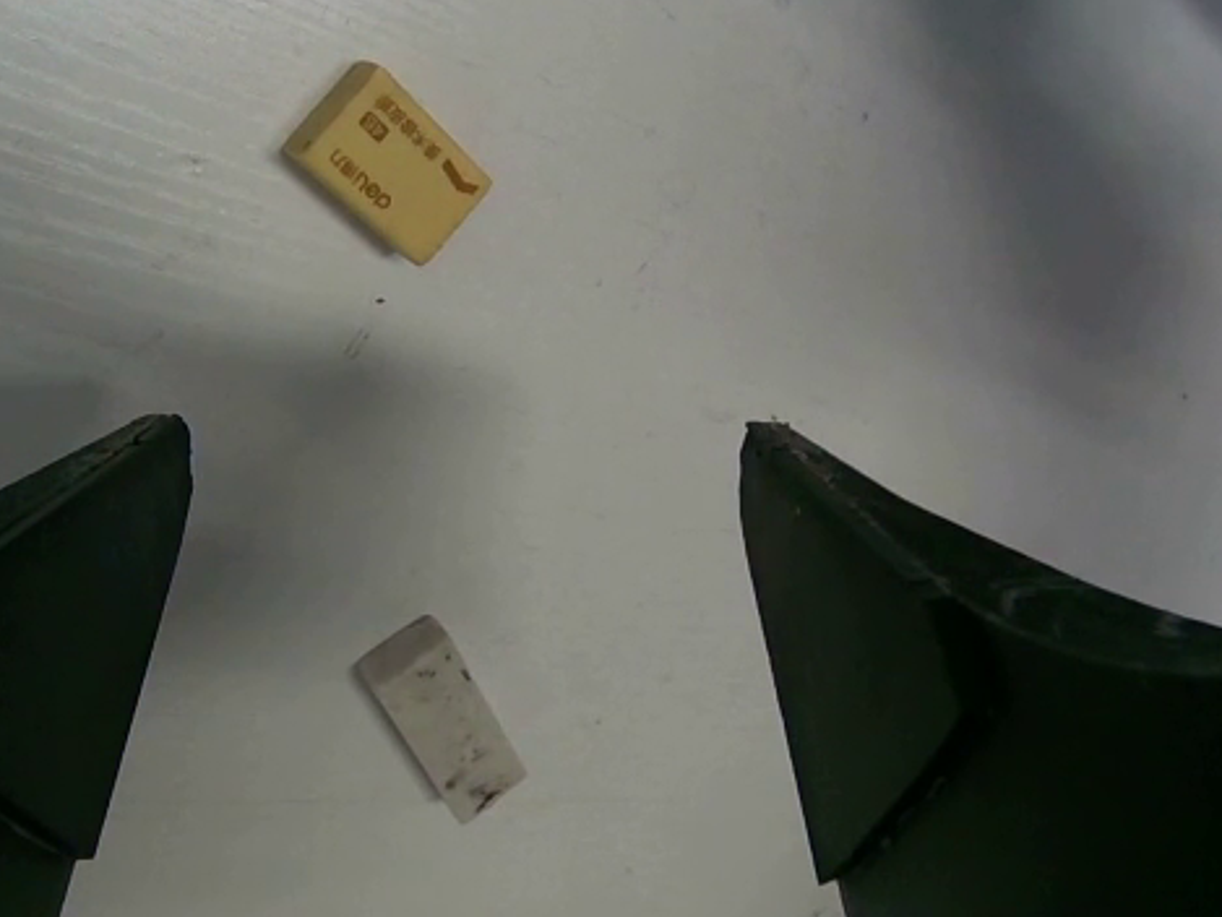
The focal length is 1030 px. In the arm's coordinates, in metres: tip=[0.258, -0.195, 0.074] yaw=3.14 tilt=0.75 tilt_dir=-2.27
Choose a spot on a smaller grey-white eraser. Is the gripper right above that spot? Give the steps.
Smaller grey-white eraser: pixel (415, 670)
Spot straight below the gripper: (307, 323)
Offset right in the picture ≈ 0.017 m
Offset up in the picture ≈ -0.081 m
Picture right, in the arm's axes = (cos(yaw), sin(yaw)) = (cos(3.14), sin(3.14)) = (-1.000, 0.002)
Picture up, in the arm's axes = (-sin(yaw), cos(yaw)) = (-0.002, -1.000)
Move = offset right * picture right + offset up * picture up = 0.017 * (-1.000, 0.002) + (-0.081) * (-0.002, -1.000) = (-0.017, 0.081) m
Goal = tip + move = (0.258, -0.195) + (-0.017, 0.081) = (0.241, -0.114) m
Length of the move = sqrt((-0.017)^2 + 0.081^2) = 0.083 m
Lined up (within 0.02 m)? 0.083 >= 0.02, so no
